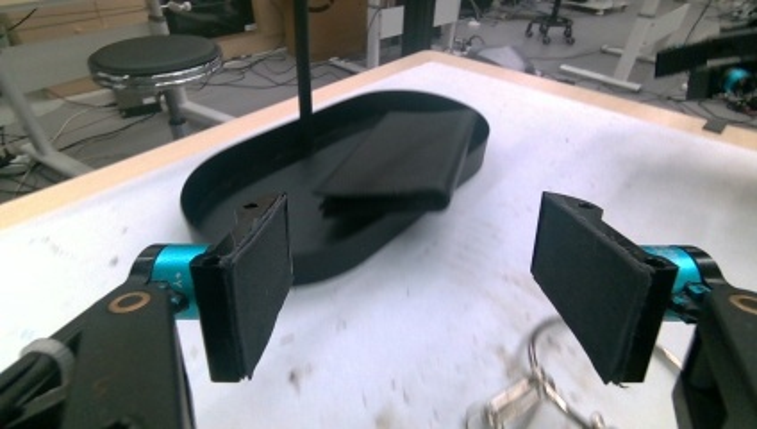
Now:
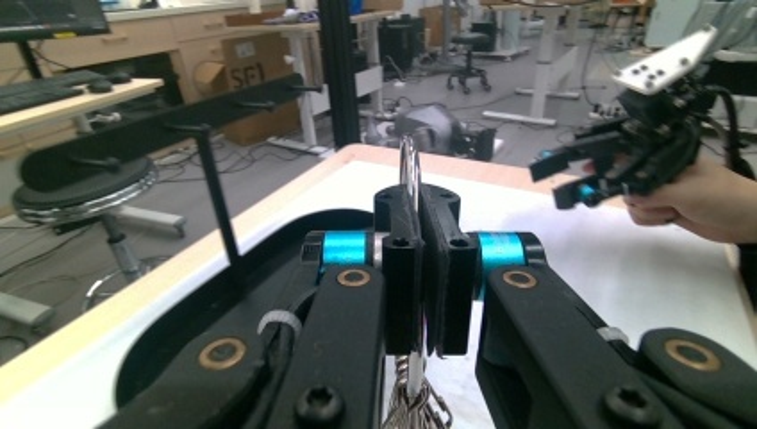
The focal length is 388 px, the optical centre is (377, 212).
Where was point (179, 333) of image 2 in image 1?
[243, 171]
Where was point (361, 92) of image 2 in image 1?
[436, 18]
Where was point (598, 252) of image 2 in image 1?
[706, 181]
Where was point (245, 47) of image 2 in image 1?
out of view
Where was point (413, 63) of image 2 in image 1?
[493, 3]
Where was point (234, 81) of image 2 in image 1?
out of view
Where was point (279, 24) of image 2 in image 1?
out of view
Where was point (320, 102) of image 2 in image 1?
[391, 25]
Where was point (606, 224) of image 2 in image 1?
[717, 157]
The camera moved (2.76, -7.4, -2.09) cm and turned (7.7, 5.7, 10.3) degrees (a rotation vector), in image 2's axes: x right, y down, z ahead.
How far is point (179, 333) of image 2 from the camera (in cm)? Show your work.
Match in image 1: (243, 171)
Lens distortion: small
Corrected for the turn = (243, 171) rotated by (-7.7, -5.7, -10.3) degrees = (198, 252)
Parallax in y = 252 - 333 = -81 px
Pixels from centre = 252 - 212 = 40 px
Depth = (focal length · move down - pixels from centre · move ahead) / parallax = (388 · (-7.4) - 40 · (-2.09)) / (-81) = (-2871.2 - (-83.6)) / (-81) = -2787.6 / (-81) = 34.4 cm
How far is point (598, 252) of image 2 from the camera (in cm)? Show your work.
Match in image 1: (706, 181)
Lens distortion: small
Corrected for the turn = (706, 181) rotated by (-7.7, -5.7, -10.3) degrees = (637, 183)
Parallax in y = 183 - 252 = -69 px
Pixels from centre = 183 - 212 = -29 px
Depth = (focal length · move down - pixels from centre · move ahead) / parallax = (388 · (-7.4) - (-29) · (-2.09)) / (-69) = (-2871.2 - 60.61) / (-69) = -2931.81 / (-69) = 42.5 cm
